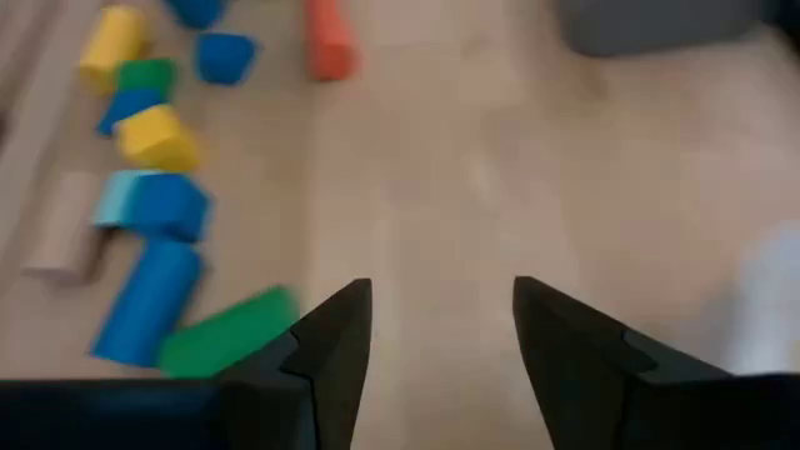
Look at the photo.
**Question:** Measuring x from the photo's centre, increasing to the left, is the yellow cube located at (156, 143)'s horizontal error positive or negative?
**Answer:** positive

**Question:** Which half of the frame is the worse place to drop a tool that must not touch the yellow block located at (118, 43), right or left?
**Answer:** left

